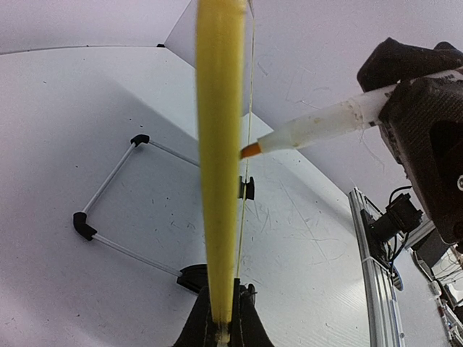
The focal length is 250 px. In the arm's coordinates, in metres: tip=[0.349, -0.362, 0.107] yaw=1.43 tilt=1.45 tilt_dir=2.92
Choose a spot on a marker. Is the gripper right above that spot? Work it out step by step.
Marker: pixel (356, 113)
Going straight down, the gripper lands at: (226, 293)
Offset right in the picture ≈ -0.011 m, ignoring height (the point only appears right of the landing spot because of the viewpoint)
Offset up in the picture ≈ 0.008 m
Picture right, in the arm's axes = (cos(yaw), sin(yaw)) = (cos(1.43), sin(1.43)) = (0.140, 0.990)
Picture up, in the arm's axes = (-sin(yaw), cos(yaw)) = (-0.990, 0.140)
Move = offset right × picture right + offset up × picture up = -0.011 × (0.140, 0.990) + 0.008 × (-0.990, 0.140) = (-0.009, -0.010) m
Target = tip + move = (0.349, -0.362) + (-0.009, -0.010) = (0.340, -0.372) m
Distance to move = √((-0.009)² + (-0.010)²) = 0.013 m
Lined up (within 0.02 m)? 0.013 < 0.02, so yes
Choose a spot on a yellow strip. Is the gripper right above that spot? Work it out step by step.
Yellow strip: pixel (221, 17)
Going straight down, the gripper lands at: (226, 293)
Offset right in the picture ≈ -0.053 m
Offset up in the picture ≈ -0.013 m, ignoring height (the point only appears above the landing spot because of the viewpoint)
Picture right, in the arm's axes = (cos(yaw), sin(yaw)) = (cos(1.43), sin(1.43)) = (0.140, 0.990)
Picture up, in the arm's axes = (-sin(yaw), cos(yaw)) = (-0.990, 0.140)
Move = offset right × picture right + offset up × picture up = -0.053 × (0.140, 0.990) + (-0.013) × (-0.990, 0.140) = (0.005, -0.054) m
Target = tip + move = (0.349, -0.362) + (0.005, -0.054) = (0.354, -0.416) m
Distance to move = √(0.005² + (-0.054)²) = 0.054 m
Lined up (within 0.02 m)? 0.054 ≥ 0.02, so no
